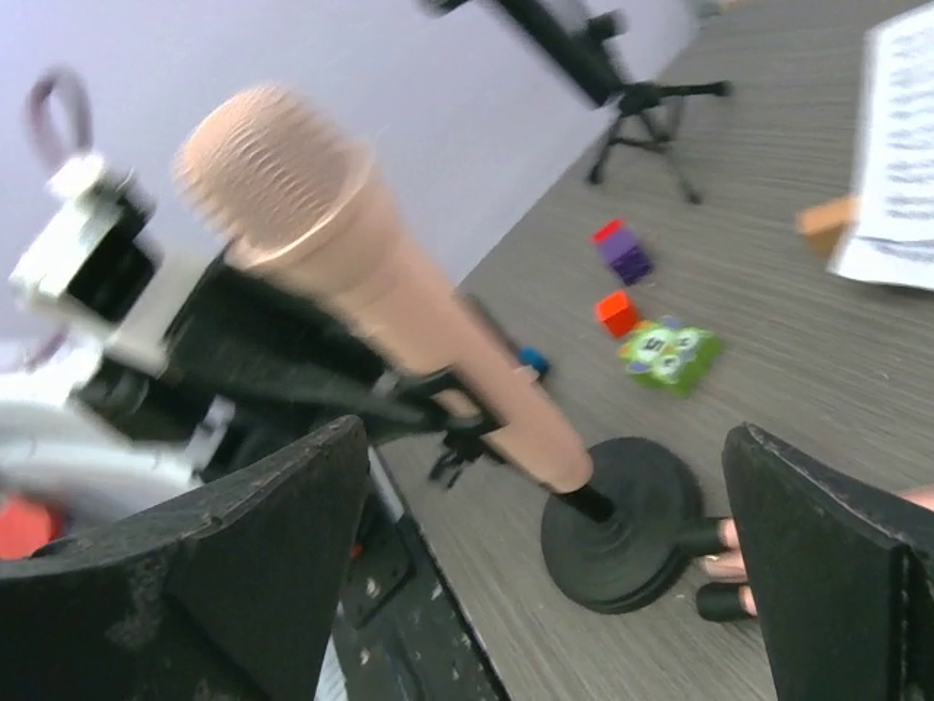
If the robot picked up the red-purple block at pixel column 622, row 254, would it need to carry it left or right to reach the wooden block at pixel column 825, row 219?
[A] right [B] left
[A]

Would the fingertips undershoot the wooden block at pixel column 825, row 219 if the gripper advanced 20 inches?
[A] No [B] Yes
[A]

